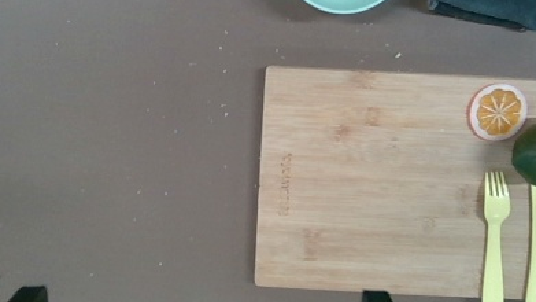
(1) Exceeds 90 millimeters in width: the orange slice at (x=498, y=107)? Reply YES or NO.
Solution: NO
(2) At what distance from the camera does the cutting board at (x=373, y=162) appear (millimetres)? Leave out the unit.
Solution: 540
